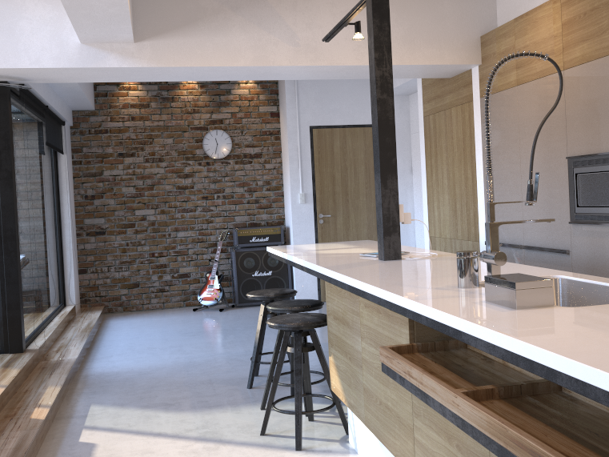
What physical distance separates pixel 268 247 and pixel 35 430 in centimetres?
214

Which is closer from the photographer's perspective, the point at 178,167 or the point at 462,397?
the point at 462,397

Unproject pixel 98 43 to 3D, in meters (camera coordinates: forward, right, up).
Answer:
(4.98, -1.44, 1.30)

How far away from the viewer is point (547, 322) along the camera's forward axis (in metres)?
1.83

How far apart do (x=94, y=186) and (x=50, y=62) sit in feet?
12.1

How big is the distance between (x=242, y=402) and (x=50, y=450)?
3.88ft

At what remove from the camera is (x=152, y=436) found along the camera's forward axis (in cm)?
393

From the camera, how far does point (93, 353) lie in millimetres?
6272

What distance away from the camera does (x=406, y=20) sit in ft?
17.8

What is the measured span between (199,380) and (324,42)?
8.68 ft

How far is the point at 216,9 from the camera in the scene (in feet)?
16.9

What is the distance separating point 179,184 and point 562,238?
5.20m

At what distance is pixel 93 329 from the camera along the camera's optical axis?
7014 mm

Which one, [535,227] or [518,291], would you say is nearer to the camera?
[518,291]

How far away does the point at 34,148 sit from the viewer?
6618 millimetres

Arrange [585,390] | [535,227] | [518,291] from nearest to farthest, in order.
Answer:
[585,390] < [518,291] < [535,227]

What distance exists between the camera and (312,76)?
577cm

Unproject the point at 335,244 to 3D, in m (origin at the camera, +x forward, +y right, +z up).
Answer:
(5.27, 0.23, -0.12)

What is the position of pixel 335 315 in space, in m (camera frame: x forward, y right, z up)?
(3.42, 0.15, -0.42)

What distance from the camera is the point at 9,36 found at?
4.87 meters

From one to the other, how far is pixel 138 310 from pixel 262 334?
414 cm

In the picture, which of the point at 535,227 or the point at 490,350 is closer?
the point at 490,350

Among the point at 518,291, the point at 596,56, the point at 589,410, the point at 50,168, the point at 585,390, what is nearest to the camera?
the point at 585,390
